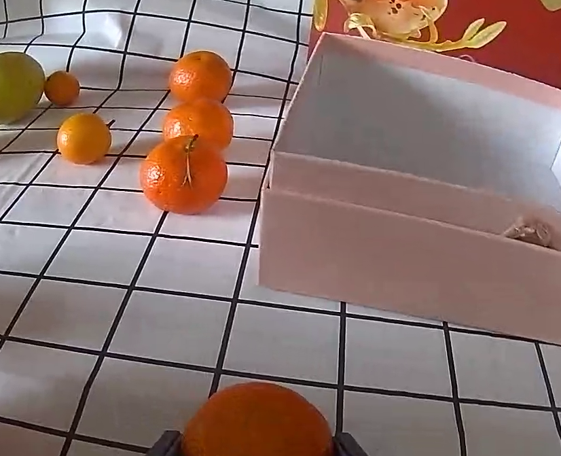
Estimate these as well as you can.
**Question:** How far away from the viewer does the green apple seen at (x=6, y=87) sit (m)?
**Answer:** 0.324 meters

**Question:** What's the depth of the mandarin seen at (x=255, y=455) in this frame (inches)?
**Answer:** 4.3 inches

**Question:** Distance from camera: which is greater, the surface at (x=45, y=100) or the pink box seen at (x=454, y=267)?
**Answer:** the surface at (x=45, y=100)

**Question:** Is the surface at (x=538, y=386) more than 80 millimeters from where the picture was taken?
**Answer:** yes

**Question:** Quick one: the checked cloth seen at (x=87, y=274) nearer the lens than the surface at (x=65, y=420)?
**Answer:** no

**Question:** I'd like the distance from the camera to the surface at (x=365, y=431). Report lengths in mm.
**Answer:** 169 millimeters

